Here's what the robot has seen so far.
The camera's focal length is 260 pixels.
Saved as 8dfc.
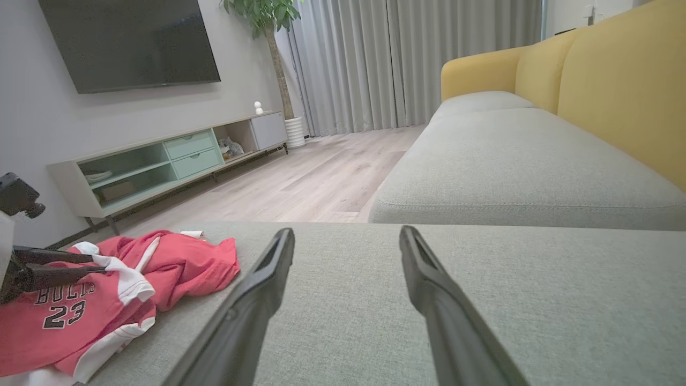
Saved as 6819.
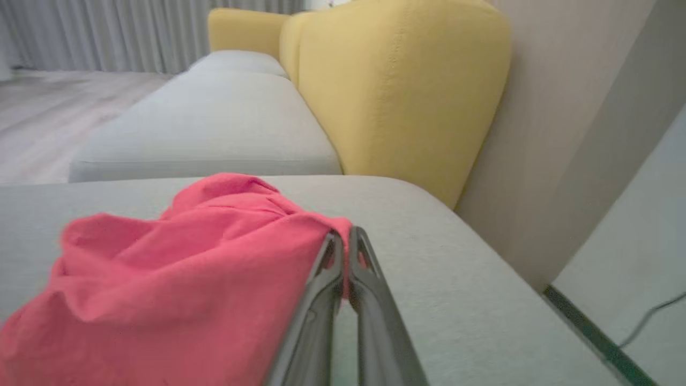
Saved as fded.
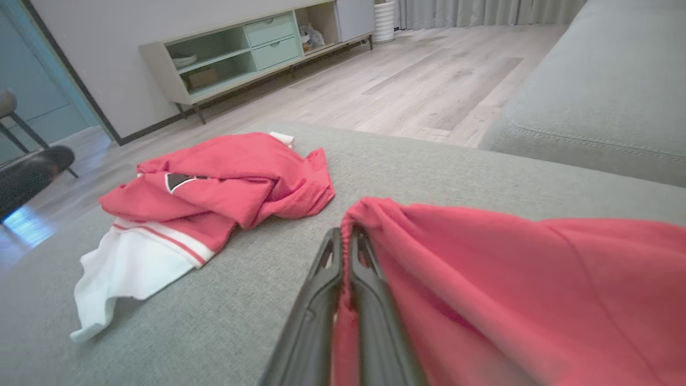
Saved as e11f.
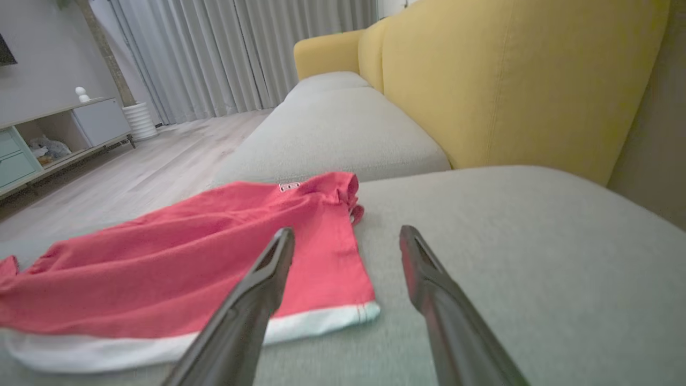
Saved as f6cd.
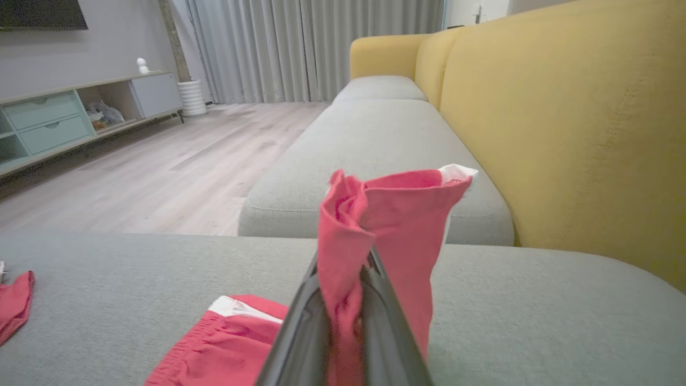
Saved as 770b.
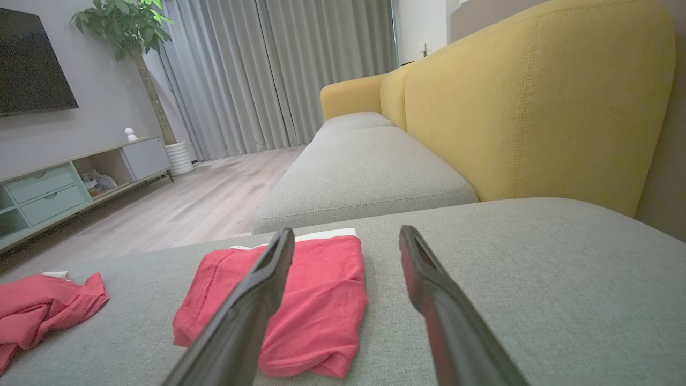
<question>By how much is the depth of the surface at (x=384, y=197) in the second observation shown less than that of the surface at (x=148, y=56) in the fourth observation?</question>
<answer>2653mm</answer>
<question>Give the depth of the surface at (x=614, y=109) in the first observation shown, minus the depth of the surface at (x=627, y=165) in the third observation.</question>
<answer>363mm</answer>
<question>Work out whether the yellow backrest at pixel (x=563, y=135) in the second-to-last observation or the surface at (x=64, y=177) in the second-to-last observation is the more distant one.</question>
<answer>the surface at (x=64, y=177) in the second-to-last observation</answer>
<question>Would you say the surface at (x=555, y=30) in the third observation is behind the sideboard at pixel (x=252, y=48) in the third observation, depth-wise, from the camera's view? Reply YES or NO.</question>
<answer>YES</answer>
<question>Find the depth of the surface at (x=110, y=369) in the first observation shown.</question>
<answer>224mm</answer>
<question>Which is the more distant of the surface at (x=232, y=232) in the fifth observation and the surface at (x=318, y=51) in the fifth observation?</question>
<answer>the surface at (x=318, y=51) in the fifth observation</answer>
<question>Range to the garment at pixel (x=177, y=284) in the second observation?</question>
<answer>109mm</answer>
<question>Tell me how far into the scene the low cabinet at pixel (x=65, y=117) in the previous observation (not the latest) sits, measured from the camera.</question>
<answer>1641mm</answer>
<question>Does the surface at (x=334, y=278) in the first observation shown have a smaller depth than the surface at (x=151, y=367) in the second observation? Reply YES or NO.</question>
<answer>NO</answer>
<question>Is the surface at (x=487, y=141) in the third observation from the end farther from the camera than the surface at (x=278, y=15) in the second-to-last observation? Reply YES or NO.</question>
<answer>NO</answer>
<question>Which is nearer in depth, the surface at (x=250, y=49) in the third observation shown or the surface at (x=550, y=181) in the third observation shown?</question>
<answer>the surface at (x=550, y=181) in the third observation shown</answer>
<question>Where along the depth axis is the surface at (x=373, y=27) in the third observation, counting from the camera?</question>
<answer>2539mm</answer>
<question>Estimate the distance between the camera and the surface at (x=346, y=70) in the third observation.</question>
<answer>2213mm</answer>
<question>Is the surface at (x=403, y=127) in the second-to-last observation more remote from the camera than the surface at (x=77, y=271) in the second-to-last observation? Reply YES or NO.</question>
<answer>YES</answer>
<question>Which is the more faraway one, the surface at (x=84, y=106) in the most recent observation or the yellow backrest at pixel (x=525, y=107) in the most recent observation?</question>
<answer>the surface at (x=84, y=106) in the most recent observation</answer>
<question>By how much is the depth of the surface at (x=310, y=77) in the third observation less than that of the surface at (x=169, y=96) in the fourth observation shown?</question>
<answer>1048mm</answer>
